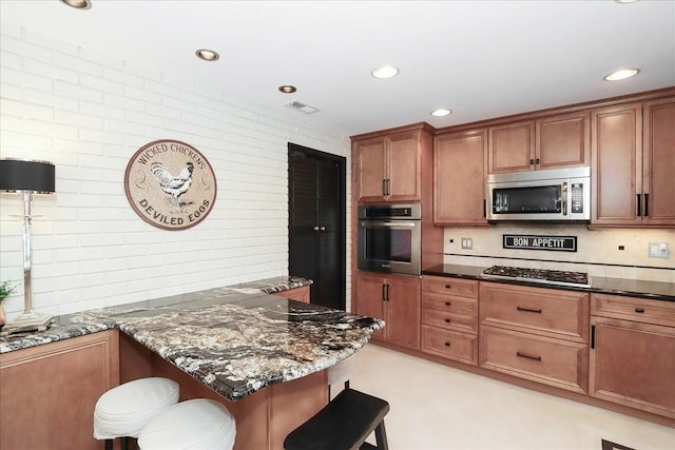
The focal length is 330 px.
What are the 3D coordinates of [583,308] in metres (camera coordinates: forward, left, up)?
(2.50, -1.89, -0.64)

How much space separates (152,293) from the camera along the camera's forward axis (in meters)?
2.17

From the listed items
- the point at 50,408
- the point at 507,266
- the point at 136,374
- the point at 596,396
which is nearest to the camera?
the point at 50,408

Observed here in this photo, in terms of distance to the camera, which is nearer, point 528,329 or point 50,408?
point 50,408

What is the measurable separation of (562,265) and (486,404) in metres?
1.51

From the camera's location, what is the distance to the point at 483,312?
295cm

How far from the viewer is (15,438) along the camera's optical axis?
1.42m

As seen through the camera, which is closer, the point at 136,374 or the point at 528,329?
the point at 136,374

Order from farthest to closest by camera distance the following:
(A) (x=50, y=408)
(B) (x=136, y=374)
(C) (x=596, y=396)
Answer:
1. (C) (x=596, y=396)
2. (B) (x=136, y=374)
3. (A) (x=50, y=408)

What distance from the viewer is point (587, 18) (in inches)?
62.3

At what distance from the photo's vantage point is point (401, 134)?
11.3 ft

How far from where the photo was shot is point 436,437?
216 centimetres

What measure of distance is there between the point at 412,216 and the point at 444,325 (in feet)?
3.66

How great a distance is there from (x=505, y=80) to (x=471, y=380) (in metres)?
2.50

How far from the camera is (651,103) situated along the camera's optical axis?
2469 millimetres

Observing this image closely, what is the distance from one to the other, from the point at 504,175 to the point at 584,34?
1492 millimetres

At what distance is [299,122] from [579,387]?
3252 millimetres

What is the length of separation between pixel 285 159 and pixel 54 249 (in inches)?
72.3

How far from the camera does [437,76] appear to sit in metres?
2.24

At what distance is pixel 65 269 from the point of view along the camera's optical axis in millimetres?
1825

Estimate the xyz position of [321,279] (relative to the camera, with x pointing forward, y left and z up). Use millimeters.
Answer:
(3562, 179, -599)

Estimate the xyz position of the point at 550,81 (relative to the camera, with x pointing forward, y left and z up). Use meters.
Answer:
(2.30, -1.50, 1.01)

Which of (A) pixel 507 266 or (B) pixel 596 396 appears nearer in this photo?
(B) pixel 596 396
